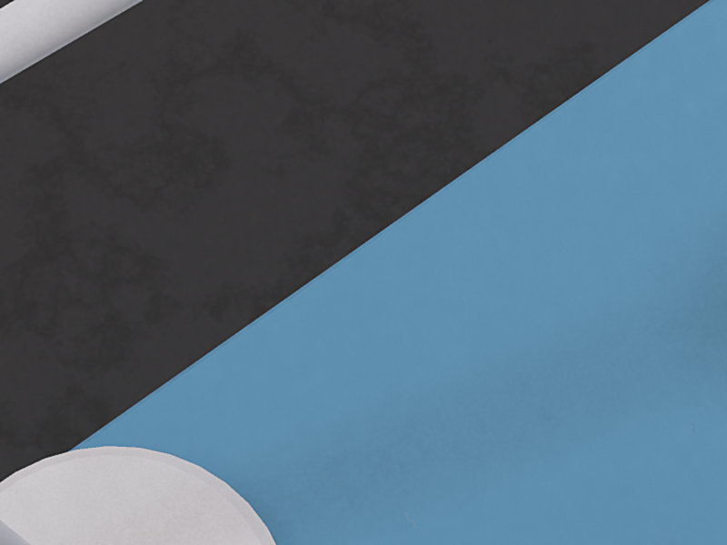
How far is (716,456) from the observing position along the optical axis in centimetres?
78.9

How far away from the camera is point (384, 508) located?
0.78m

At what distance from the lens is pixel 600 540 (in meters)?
0.78

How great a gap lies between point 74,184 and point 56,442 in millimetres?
214

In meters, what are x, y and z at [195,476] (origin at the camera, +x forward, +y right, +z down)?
(0.768, -0.056, 0.068)

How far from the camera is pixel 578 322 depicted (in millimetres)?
811

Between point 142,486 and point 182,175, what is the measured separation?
1.03 m

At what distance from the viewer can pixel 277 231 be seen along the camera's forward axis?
1761 mm

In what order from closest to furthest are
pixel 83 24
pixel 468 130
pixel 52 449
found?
pixel 83 24, pixel 52 449, pixel 468 130

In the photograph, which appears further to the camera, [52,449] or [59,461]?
[52,449]

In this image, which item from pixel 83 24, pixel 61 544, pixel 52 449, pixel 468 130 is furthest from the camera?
pixel 468 130

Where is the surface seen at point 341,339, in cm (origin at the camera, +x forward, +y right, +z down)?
(80.8, -0.8, 2.4)

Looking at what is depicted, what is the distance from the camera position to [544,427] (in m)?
0.79

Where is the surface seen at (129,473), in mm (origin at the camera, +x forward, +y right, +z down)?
(769, -79, 68)

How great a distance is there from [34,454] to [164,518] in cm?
94.2

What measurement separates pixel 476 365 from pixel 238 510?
0.336 ft

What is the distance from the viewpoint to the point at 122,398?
1.70m

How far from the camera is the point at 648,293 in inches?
32.10

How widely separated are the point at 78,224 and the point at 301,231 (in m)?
0.17

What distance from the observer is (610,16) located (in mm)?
1840

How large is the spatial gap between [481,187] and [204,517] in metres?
0.16

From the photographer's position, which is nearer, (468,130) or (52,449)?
(52,449)
